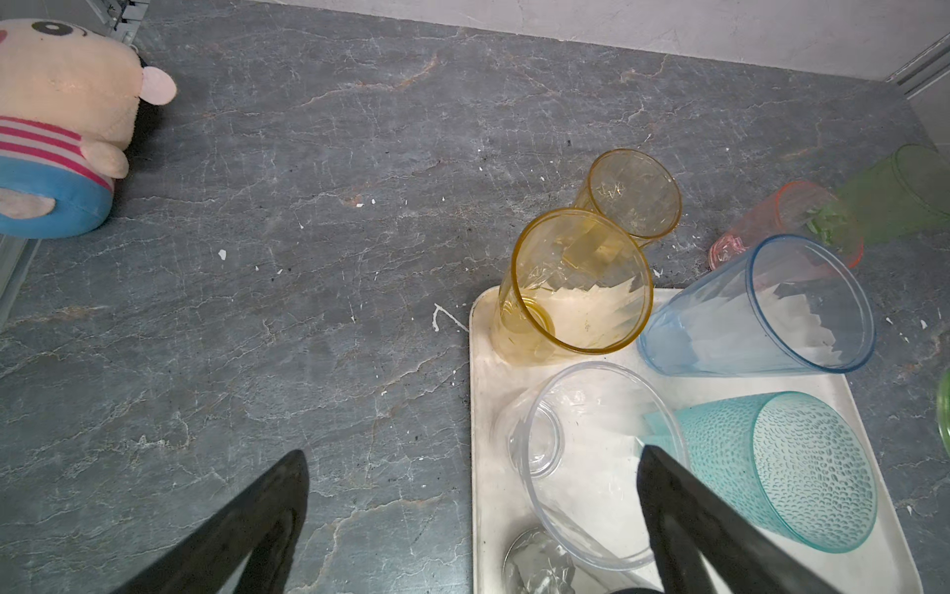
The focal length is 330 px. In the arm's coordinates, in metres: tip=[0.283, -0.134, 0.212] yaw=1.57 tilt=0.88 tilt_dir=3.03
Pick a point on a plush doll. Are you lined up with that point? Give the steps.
Plush doll: at (87, 106)
Spot straight below the gripper: (438, 449)
Gap right in the image ≈ -0.296 m
Gap up in the image ≈ 0.242 m
Image right, in the arm's axes = (cos(yaw), sin(yaw)) = (cos(1.57), sin(1.57)) = (0.001, 1.000)
Image up, in the arm's axes = (-sin(yaw), cos(yaw)) = (-1.000, 0.001)
Move = gap right × image right + gap up × image up = -0.296 × (0.001, 1.000) + 0.242 × (-1.000, 0.001) = (-0.242, -0.296) m
Target = tip + move = (0.283, -0.134) + (-0.242, -0.296) = (0.041, -0.430) m
Length of the move = √((-0.242)² + (-0.296)²) = 0.382 m
Lined up (within 0.02 m)? 0.382 ≥ 0.02, so no
